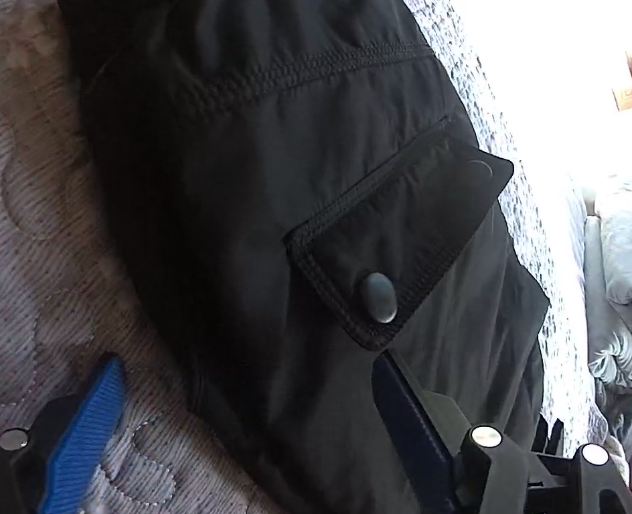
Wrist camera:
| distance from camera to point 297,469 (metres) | 0.134 |
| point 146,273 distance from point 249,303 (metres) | 0.035 |
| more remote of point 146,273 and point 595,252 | point 595,252 |
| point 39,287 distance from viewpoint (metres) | 0.099 |
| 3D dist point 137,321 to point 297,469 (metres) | 0.077 |
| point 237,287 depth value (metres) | 0.117 |
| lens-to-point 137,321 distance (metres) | 0.122 |
